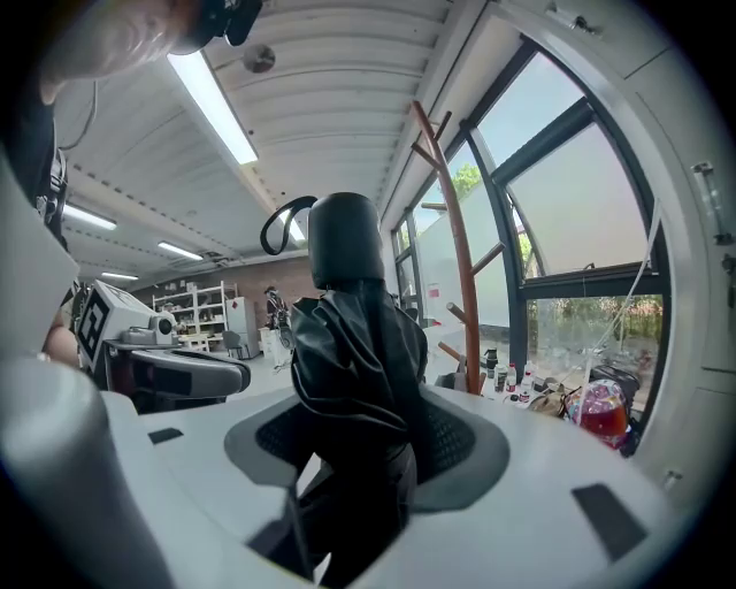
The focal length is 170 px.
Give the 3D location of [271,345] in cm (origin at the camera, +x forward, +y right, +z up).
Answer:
(315.5, -191.8, -96.8)

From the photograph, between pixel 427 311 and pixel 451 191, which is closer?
pixel 451 191

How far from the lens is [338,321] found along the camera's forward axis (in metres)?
0.08

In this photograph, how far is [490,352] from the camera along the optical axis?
116.8 centimetres

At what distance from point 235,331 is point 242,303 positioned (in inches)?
27.37

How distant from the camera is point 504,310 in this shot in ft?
3.93

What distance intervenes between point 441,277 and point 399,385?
1.19 metres

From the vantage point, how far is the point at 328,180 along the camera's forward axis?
2169mm

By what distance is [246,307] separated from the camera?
3.66m

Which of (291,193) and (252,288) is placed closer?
(291,193)

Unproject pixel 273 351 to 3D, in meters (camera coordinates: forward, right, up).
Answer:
(3.141, -1.893, -1.082)

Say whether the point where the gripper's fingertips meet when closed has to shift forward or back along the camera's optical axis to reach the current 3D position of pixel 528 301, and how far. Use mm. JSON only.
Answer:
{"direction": "forward", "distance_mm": 860}

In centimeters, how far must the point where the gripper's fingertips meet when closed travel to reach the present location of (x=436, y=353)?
118.8

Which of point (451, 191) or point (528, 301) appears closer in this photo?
point (451, 191)

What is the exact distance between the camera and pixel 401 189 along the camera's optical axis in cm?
217.6

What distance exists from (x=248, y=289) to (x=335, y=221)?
4943 mm

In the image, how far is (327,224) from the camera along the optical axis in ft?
0.31

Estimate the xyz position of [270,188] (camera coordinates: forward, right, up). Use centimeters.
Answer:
(206.6, -139.4, 156.8)

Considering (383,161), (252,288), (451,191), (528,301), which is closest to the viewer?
(451,191)

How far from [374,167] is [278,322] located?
2.96 metres

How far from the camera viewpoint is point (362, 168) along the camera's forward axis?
2.03 metres

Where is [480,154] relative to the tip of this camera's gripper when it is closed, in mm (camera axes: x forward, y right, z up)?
(894, 891, 1179)

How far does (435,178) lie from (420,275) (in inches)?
54.94

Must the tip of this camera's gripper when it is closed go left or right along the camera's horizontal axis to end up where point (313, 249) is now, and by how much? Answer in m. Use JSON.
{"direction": "left", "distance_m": 0.025}

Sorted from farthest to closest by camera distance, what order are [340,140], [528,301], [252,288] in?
[252,288] → [340,140] → [528,301]

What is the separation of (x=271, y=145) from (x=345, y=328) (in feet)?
7.64

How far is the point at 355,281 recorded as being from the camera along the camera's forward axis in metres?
0.09
